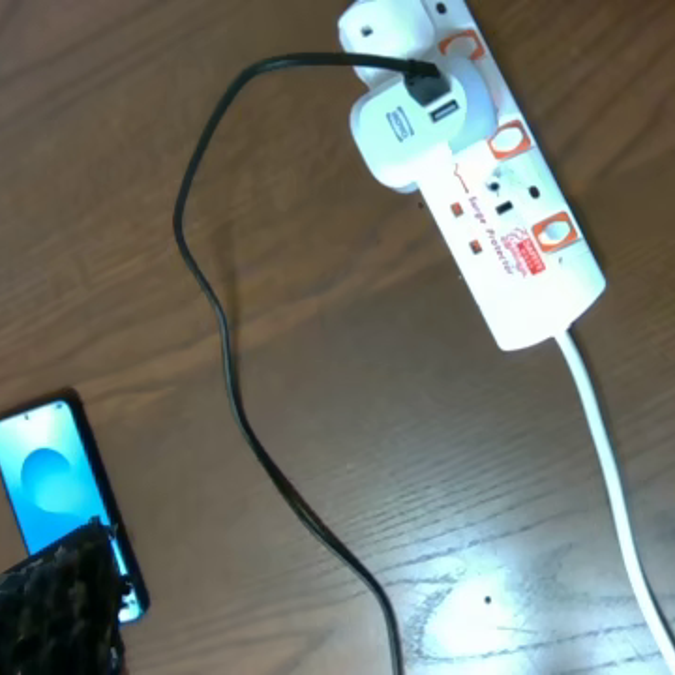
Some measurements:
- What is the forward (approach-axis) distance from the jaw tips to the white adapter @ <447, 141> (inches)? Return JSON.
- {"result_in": 8.9}
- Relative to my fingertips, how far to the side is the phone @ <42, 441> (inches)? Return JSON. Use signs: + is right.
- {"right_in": -9.5}
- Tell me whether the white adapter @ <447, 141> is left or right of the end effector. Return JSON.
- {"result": "right"}
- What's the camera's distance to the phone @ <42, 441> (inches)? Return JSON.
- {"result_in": 15.9}
